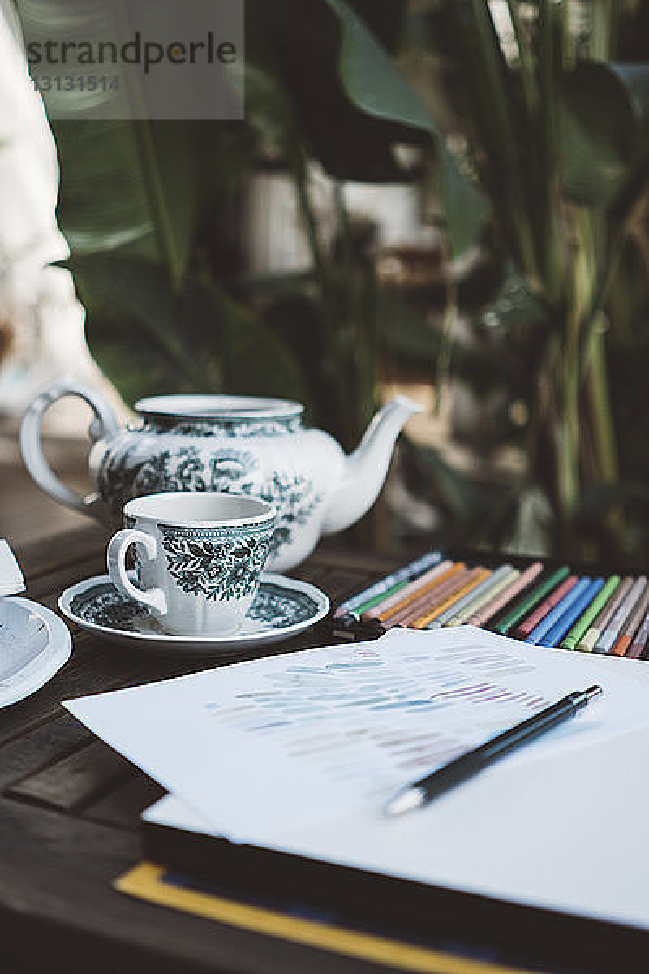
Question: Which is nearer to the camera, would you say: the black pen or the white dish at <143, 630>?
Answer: The black pen is closer to the camera.

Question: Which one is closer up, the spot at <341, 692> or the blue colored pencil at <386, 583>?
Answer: The spot at <341, 692> is in front.

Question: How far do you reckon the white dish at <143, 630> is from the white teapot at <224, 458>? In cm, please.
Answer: 12.4cm

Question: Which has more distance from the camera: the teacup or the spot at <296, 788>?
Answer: Farther: the teacup

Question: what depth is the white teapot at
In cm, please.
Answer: Roughly 85.7cm.

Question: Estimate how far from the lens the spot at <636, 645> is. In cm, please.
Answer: That's 78.3cm.

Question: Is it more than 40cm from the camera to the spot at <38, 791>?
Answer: yes

